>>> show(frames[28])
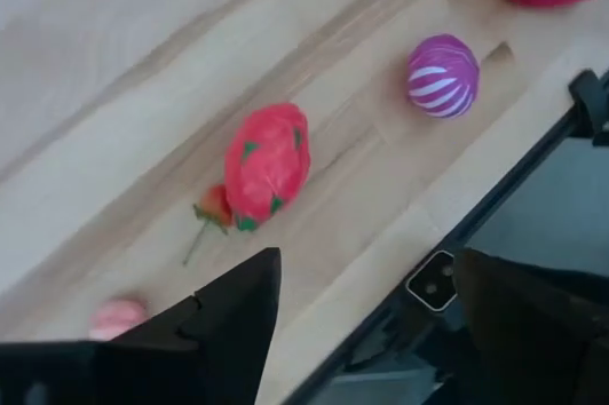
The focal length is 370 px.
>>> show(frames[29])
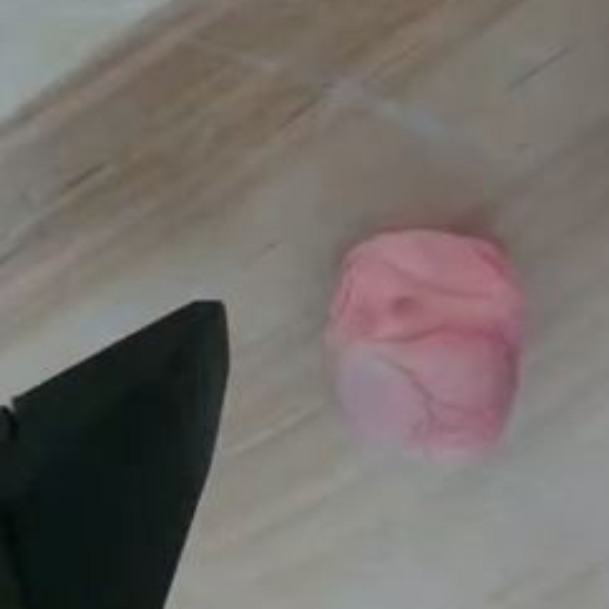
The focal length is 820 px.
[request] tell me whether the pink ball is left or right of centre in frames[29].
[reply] right
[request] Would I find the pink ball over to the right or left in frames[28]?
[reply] right
